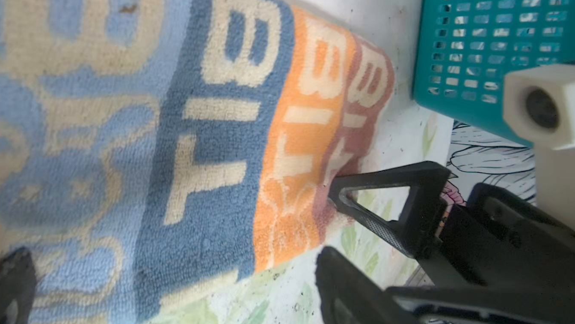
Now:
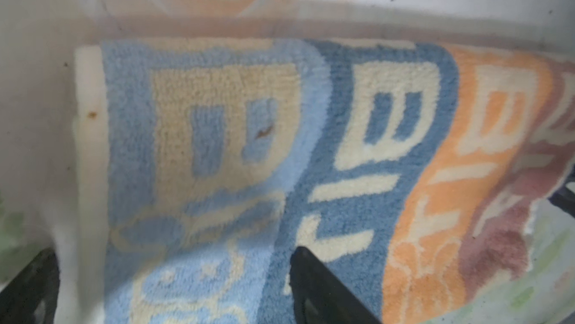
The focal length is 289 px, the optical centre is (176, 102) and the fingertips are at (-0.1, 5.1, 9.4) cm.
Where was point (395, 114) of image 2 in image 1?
[248, 33]
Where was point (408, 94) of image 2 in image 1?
[257, 20]
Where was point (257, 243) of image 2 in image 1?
[134, 157]
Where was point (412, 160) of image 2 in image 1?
[267, 90]
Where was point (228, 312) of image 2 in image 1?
[103, 244]
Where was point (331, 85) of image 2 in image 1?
out of view
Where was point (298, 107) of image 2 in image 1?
out of view
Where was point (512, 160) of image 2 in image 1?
[341, 111]
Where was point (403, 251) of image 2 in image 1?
[272, 188]
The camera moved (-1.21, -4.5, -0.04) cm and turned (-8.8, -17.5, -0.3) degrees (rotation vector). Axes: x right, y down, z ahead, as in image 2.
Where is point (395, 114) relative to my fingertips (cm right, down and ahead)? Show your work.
In image 1: (248, 33)
Lens distortion: small
With the camera's turn undone = (248, 33) rotated by (8.8, 17.5, 0.3) degrees = (361, -30)
Parallax in y = -30 - 114 = -144 px
Pixels from centre = -30 - 102 = -132 px
Depth = (focal length * move down - pixels from centre * move ahead) / parallax = (289 * (-4.5) - (-132) * (-0.04)) / (-144) = (-1300.5 - 5.28) / (-144) = -1305.78 / (-144) = 9.1 cm
Right of the camera = (x - centre x) * depth / focal length = (395 - 176) * 9.1 / 289 = 6.9 cm
Down from the camera = (y - centre y) * depth / focal length = (114 - 102) * 9.1 / 289 = 0.4 cm
From the fingertips = (right, down, depth) - fingertips = (6.9, 0.4, 9.1) - (-0.1, 5.1, 9.4) = (7.0, -4.7, -0.3) cm
Would closing now pinch that exact spot? no
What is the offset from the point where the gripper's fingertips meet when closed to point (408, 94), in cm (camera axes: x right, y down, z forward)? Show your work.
In image 1: (257, 20)
Lens distortion: small
With the camera's turn undone = (257, 20) rotated by (8.8, 17.5, 0.3) degrees = (375, -48)
Parallax in y = -48 - 94 = -142 px
Pixels from centre = -48 - 102 = -150 px
Depth = (focal length * move down - pixels from centre * move ahead) / parallax = (289 * (-4.5) - (-150) * (-0.04)) / (-142) = (-1300.5 - 6) / (-142) = -1306.5 / (-142) = 9.2 cm
Right of the camera = (x - centre x) * depth / focal length = (408 - 176) * 9.2 / 289 = 7.4 cm
Down from the camera = (y - centre y) * depth / focal length = (94 - 102) * 9.2 / 289 = -0.3 cm
From the fingertips = (right, down, depth) - fingertips = (7.4, -0.3, 9.2) - (-0.1, 5.1, 9.4) = (7.5, -5.4, -0.2) cm
Would closing now pinch that exact spot? no
